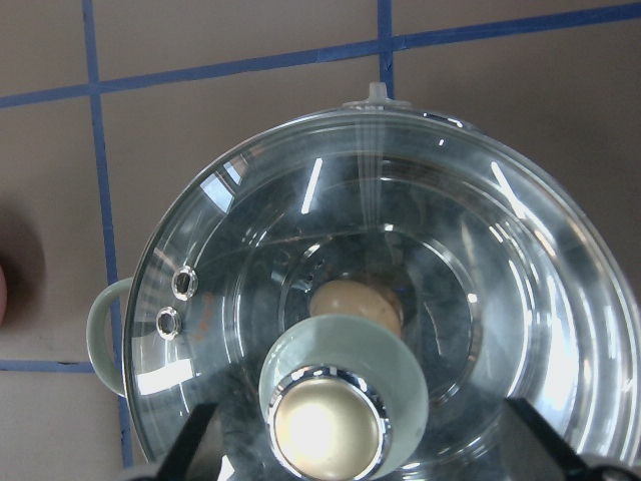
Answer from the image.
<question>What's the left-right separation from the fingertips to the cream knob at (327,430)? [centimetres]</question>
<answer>1.1 left</answer>
